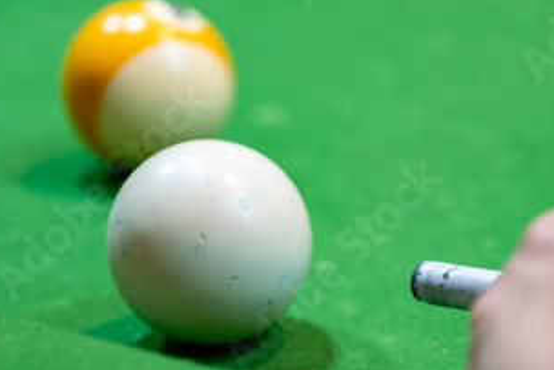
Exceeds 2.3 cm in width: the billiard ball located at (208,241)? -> Yep
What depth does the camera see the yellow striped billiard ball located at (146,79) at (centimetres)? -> Roughly 63.1 cm from the viewpoint.
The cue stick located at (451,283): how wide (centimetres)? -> Best guess: 1.2 cm.
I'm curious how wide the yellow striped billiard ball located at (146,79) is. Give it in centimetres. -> Somewhere near 5.9 cm.
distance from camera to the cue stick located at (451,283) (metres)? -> Maybe 0.482 m.
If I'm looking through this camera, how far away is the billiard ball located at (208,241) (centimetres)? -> About 50.3 cm from the camera.
